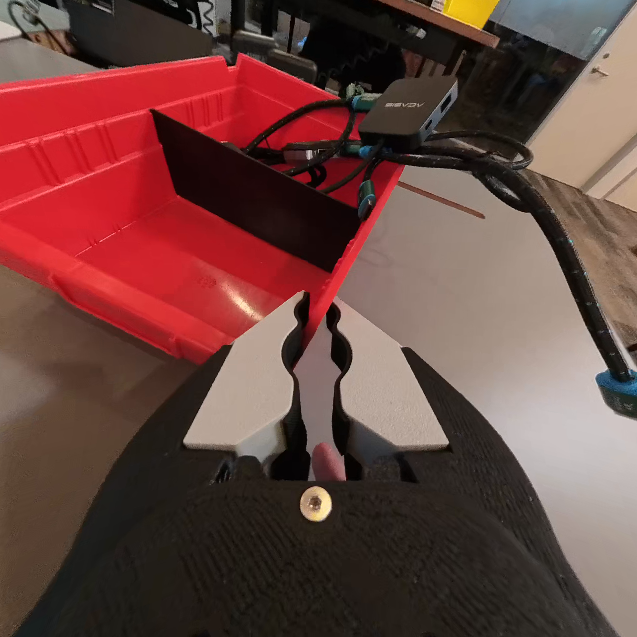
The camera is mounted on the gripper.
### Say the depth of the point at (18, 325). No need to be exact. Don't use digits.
seventeen centimetres

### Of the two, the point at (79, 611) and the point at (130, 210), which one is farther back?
the point at (130, 210)

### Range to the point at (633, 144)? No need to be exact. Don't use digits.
two hundred eighty-five centimetres

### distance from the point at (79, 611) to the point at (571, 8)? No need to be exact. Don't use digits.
four hundred twenty-six centimetres

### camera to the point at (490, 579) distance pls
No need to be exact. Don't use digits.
four centimetres

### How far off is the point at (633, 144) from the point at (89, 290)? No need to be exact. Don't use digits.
four hundred seventy-eight centimetres

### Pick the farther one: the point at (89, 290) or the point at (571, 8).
the point at (571, 8)

